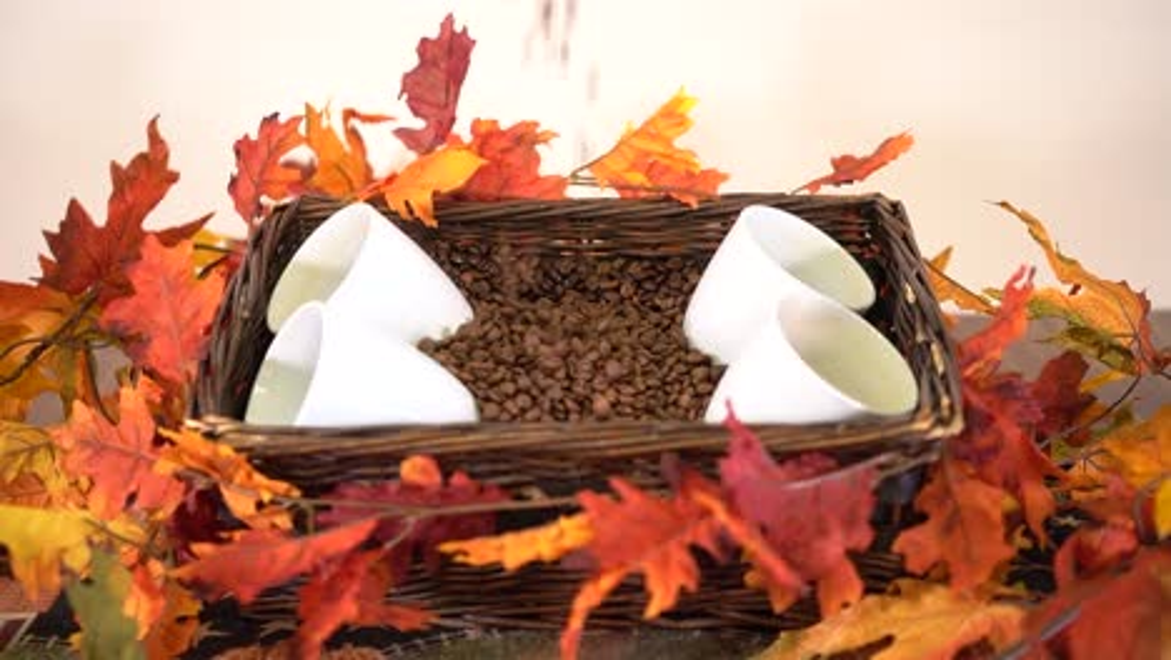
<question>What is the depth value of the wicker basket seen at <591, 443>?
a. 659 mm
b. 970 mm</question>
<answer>b. 970 mm</answer>
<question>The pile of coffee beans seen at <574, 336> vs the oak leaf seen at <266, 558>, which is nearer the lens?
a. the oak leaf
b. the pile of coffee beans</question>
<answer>a. the oak leaf</answer>
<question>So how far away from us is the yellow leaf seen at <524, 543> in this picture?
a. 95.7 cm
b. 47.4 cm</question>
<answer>a. 95.7 cm</answer>
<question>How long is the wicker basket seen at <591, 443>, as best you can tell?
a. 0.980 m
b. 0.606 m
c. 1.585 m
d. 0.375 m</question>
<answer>d. 0.375 m</answer>
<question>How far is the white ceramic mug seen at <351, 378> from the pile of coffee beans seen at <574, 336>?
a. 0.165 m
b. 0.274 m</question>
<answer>a. 0.165 m</answer>
